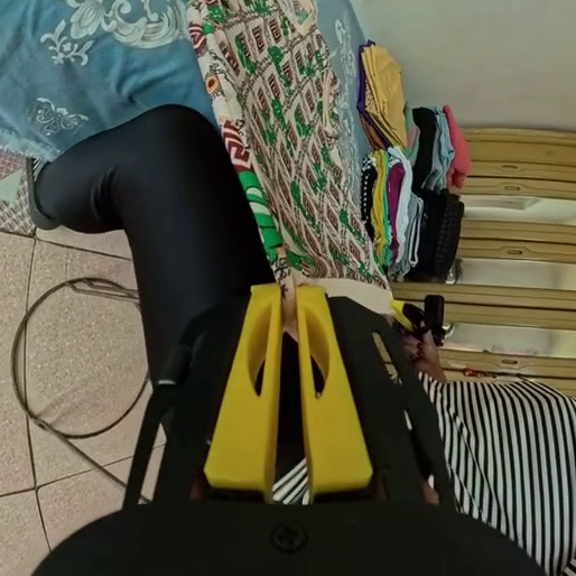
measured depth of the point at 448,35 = 135.2cm
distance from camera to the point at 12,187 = 68.0cm
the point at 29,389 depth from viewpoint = 76.2cm
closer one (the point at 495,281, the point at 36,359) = the point at 36,359
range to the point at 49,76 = 29.9cm
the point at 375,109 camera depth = 134.0cm
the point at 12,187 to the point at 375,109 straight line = 149.4cm
